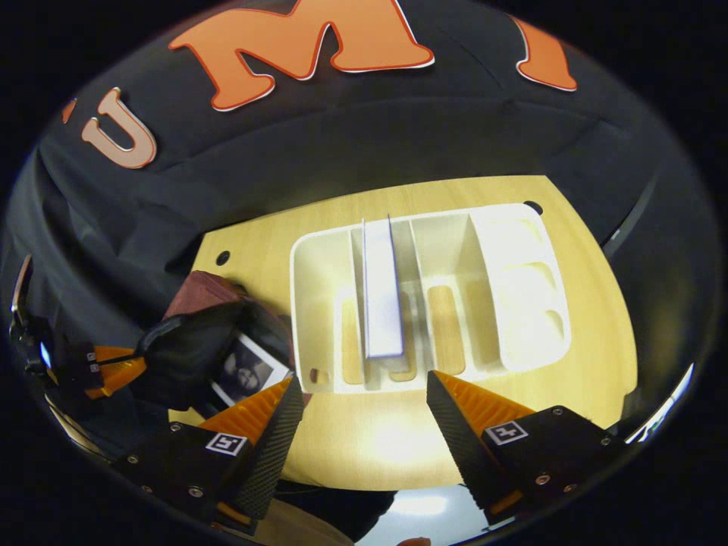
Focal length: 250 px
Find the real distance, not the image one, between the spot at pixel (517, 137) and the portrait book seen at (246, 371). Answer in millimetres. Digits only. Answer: 765
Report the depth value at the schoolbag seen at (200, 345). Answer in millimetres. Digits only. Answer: 286
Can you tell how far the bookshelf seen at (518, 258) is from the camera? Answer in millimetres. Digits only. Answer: 264
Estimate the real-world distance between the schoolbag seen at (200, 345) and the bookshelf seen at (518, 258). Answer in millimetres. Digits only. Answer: 454
